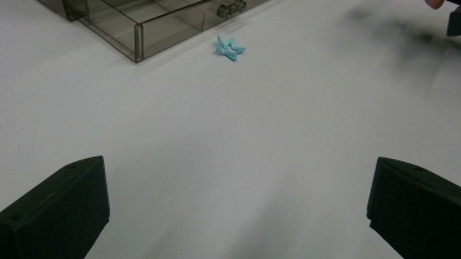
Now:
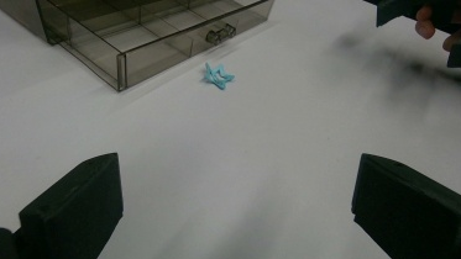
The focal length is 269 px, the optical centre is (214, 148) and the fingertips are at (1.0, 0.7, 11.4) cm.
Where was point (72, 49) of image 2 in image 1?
[90, 25]
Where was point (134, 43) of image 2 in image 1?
[149, 16]
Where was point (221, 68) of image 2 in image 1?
[232, 41]
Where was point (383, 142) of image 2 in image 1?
[396, 115]
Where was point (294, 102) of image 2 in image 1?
[304, 73]
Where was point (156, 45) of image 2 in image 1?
[170, 17]
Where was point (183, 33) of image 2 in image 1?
[195, 7]
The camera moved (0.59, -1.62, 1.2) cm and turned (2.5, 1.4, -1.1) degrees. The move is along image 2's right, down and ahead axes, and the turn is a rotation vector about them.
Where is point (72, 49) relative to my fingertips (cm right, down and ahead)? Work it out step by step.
Same point in image 1: (90, 25)
Lens distortion: small
With the camera's turn undone = (90, 25) rotated by (-2.5, -1.4, 1.1) degrees = (87, 35)
Shift in x = 87 - 72 = 15 px
Pixels from centre = 87 - 214 = -127 px
Depth = (focal length · move right - pixels from centre · move ahead) / shift = (269 · 0.59 - (-127) · 1.2) / 15 = (158.71 - (-152.4)) / 15 = 311.11 / 15 = 20.7 cm
Right of the camera = (x - centre x) · depth / focal length = (72 - 214) · 20.7 / 269 = -10.9 cm
Down from the camera = (y - centre y) · depth / focal length = (49 - 148) · 20.7 / 269 = -7.6 cm
Offset = (right, down, depth) - fingertips = (-10.9, -7.6, 20.7) - (1.0, 0.7, 11.4) = (-11.9, -8.3, 9.3) cm
Would the fingertips close on that exact spot? no
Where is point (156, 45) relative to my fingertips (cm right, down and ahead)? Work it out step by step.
Same point in image 1: (170, 17)
Lens distortion: small
With the camera's turn undone = (170, 17) rotated by (-2.5, -1.4, 1.1) degrees = (167, 30)
Shift in y = 30 - 45 = -15 px
Pixels from centre = 30 - 148 = -118 px
Depth = (focal length · move down - pixels from centre · move ahead) / shift = (269 · (-1.62) - (-118) · 1.2) / (-15) = (-435.78 - (-141.6)) / (-15) = -294.18 / (-15) = 19.6 cm
Right of the camera = (x - centre x) · depth / focal length = (156 - 214) · 19.6 / 269 = -4.2 cm
Down from the camera = (y - centre y) · depth / focal length = (45 - 148) · 19.6 / 269 = -7.5 cm
Offset = (right, down, depth) - fingertips = (-4.2, -7.5, 19.6) - (1.0, 0.7, 11.4) = (-5.2, -8.2, 8.2) cm
Would the fingertips close on that exact spot? no
